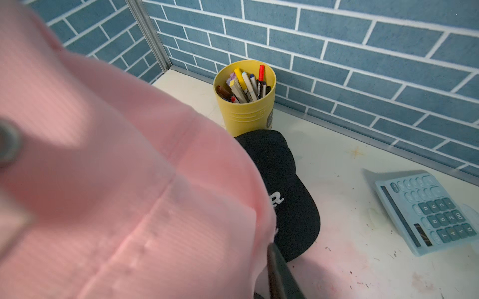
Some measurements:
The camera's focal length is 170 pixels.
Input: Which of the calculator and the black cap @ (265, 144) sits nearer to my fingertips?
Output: the black cap
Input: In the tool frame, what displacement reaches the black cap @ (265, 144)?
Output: right: 1.6 inches / down: 1.4 inches / forward: 8.9 inches
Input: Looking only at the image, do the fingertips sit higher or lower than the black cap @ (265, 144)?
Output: lower
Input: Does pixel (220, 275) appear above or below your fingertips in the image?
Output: below
